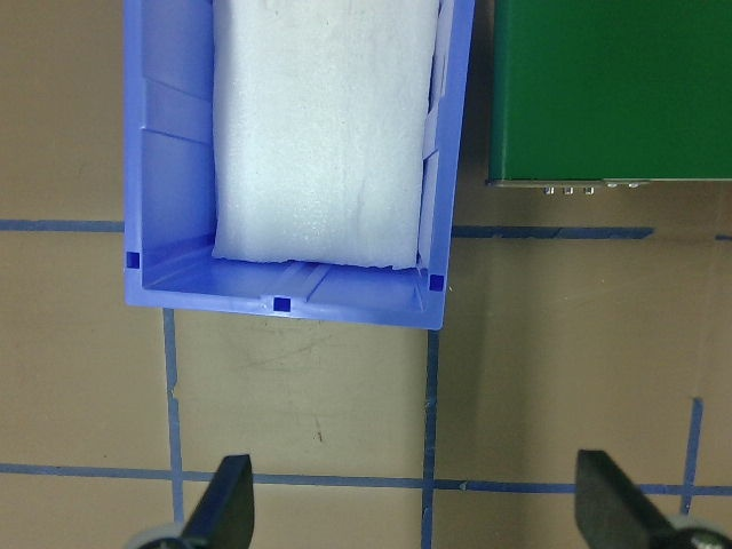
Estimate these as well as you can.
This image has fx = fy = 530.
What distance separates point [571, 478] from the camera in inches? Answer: About 19.5 in from the camera.
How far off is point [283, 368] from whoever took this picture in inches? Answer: Depth: 19.2 in.
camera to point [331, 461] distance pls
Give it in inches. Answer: Point [331, 461] sits about 19.7 in away.
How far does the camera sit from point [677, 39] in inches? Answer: I'd estimate 14.1 in.
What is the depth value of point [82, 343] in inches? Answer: That's 19.4 in.
